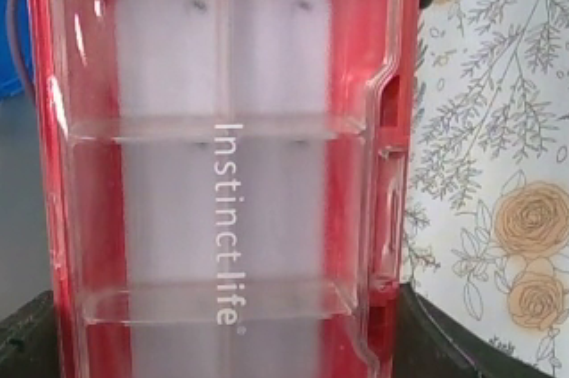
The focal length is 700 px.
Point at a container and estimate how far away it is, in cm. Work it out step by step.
Location: (225, 41)
Opposite edges: (47, 191), (402, 191)
Size in the image = 402 - 47 = 355 px
True size ≈ 6.5 cm
Depth = focal length × true size / size in the image = 700 × 6.5 / 355 = 12.8 cm
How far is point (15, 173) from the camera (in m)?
0.739
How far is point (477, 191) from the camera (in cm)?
36.4
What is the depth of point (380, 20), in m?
0.124
